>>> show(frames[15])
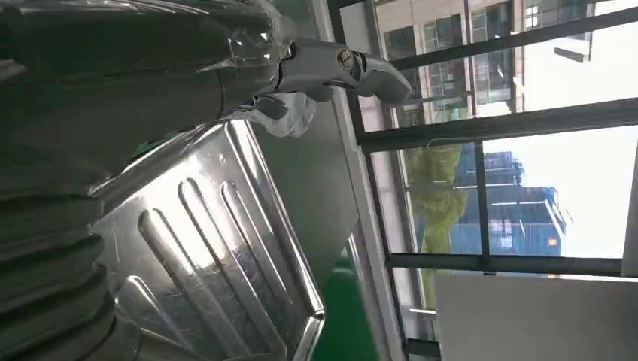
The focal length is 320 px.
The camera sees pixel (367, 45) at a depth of 2.07m.
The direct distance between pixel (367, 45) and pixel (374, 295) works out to 1.71m.
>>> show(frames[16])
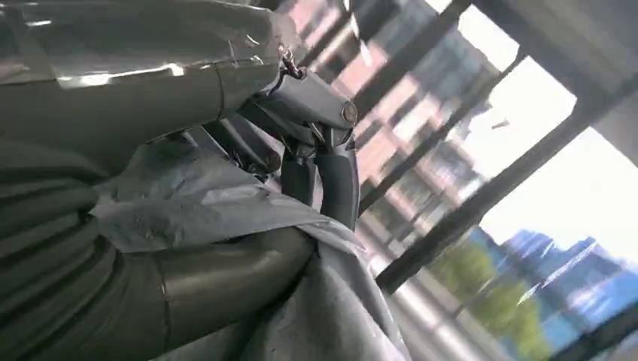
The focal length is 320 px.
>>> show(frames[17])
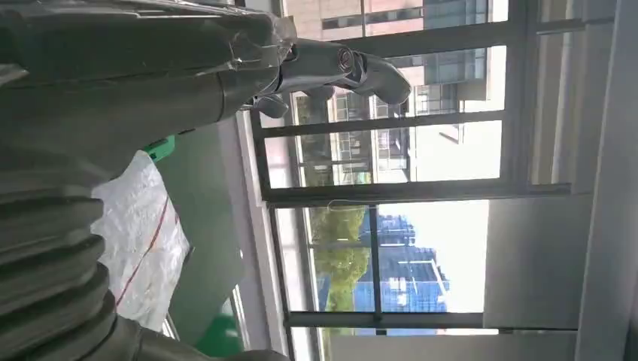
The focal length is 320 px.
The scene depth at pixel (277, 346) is 2.16m.
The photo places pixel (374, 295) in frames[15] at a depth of 2.29m.
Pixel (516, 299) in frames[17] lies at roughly 1.95m from the camera.
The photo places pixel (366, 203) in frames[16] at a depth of 2.13m.
